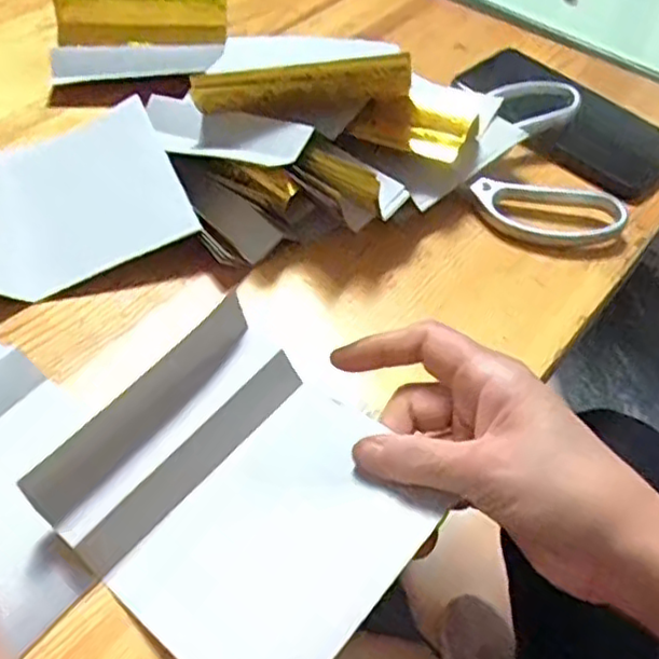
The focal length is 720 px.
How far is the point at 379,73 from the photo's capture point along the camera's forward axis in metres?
0.437

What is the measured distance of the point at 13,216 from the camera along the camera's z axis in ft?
1.441

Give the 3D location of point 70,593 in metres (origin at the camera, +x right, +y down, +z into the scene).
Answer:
(-0.110, 0.112, 0.304)

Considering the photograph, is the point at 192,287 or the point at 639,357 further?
the point at 639,357

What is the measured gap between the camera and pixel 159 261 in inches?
16.86

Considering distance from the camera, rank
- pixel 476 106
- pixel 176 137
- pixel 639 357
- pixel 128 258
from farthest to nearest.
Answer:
1. pixel 639 357
2. pixel 476 106
3. pixel 176 137
4. pixel 128 258

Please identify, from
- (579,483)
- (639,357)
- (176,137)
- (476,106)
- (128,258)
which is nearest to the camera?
(579,483)

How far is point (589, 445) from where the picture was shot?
0.293 m

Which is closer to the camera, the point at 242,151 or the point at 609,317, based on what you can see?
the point at 242,151

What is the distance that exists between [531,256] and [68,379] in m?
0.285

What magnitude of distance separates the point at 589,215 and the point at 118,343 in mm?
311

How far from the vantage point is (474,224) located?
1.542 feet

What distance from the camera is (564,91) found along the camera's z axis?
52.0cm

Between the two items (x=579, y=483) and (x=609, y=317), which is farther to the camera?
(x=609, y=317)

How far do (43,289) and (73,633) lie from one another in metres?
0.197

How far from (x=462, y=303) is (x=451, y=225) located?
0.196 feet

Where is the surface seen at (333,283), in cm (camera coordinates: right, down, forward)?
(0.2, -2.8, 43.5)

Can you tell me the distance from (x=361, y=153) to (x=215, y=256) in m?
0.115

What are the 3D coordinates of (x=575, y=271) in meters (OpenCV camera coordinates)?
(0.153, -0.036, 0.453)

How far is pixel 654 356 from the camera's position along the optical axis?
116.1cm

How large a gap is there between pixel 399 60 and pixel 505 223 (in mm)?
120

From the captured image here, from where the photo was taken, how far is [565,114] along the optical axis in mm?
513

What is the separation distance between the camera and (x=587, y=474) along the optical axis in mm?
283
